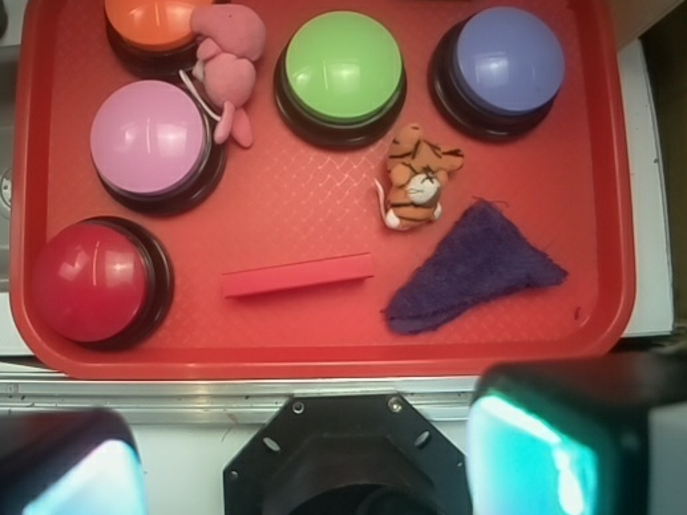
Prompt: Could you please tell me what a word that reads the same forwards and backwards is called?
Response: A word that reads the same forwards and backwards is called a palindrome.

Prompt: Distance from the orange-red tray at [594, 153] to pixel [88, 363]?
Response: 36.9 centimetres

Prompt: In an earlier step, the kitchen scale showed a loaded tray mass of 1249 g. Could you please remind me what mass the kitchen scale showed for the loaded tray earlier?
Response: The kitchen scale showed 1249 g.

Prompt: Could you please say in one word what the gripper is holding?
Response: Nothing

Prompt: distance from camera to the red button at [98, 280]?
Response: 23.7 centimetres

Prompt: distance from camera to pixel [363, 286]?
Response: 28.9 centimetres

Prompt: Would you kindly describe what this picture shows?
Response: A red tray seen from above holds several colourful dome-shaped buttons, a pink soft toy, a small tiger-striped toy, a red stick-like block and a dark purple cloth, with parts of a gripper at the bottom edge.

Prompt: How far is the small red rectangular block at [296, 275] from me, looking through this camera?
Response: 26.1 centimetres

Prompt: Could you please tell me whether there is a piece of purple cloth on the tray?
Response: Yes, there is.

